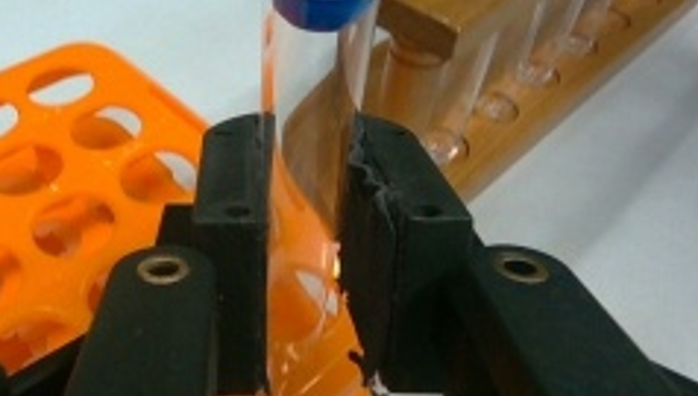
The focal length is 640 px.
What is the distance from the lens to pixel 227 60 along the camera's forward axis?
25.6cm

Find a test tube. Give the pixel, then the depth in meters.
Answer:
(315,107), 0.076 meters

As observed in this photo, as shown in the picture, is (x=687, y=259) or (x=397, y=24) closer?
(x=397, y=24)

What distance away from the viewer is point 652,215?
228 millimetres

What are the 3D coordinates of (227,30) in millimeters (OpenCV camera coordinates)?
(-53, -73, 269)

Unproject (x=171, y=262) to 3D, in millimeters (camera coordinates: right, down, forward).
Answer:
(-20, 7, 71)

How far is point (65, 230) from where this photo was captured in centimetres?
13.2

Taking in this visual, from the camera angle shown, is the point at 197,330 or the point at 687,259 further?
the point at 687,259

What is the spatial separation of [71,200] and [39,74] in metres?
0.048

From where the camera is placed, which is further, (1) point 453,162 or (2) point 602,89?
(2) point 602,89

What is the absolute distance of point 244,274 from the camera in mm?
79

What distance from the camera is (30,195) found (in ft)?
0.441

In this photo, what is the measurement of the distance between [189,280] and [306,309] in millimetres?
31

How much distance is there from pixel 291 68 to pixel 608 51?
0.227 metres

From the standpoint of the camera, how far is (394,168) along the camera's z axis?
0.295ft

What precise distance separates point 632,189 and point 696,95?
0.073m

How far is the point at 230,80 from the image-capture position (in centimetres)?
24.7

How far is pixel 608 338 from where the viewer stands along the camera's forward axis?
2.64 inches
